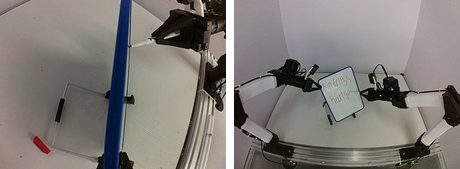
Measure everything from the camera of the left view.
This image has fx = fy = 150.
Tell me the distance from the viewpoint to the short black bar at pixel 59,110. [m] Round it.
0.31 m.

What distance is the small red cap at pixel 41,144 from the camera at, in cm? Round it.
26 cm.

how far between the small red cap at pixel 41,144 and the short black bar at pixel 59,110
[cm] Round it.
8 cm.

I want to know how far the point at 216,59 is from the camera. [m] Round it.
0.69 m.

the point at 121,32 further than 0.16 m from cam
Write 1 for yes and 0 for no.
0

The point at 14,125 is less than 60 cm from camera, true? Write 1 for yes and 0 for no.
1

